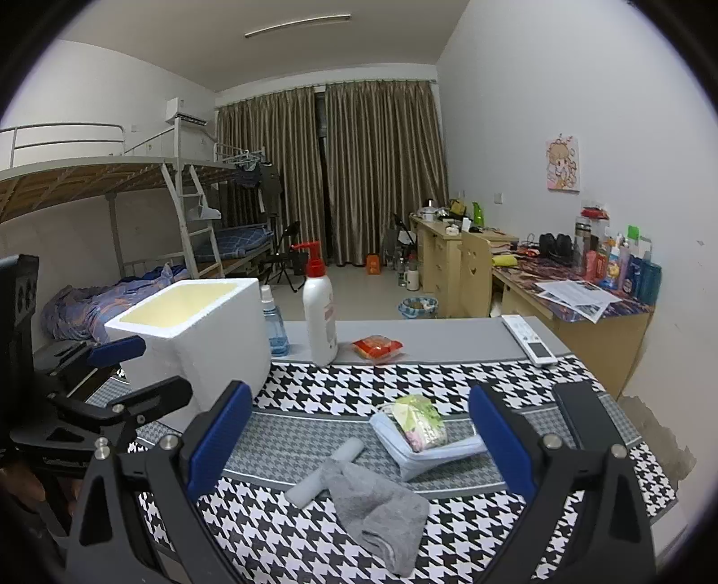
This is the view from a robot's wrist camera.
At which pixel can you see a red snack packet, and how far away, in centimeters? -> (377,348), 44.7 cm
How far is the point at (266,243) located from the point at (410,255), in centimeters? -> 187.4 cm
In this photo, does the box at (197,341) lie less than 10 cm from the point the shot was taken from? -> no
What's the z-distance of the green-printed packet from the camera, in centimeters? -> 29.0 cm
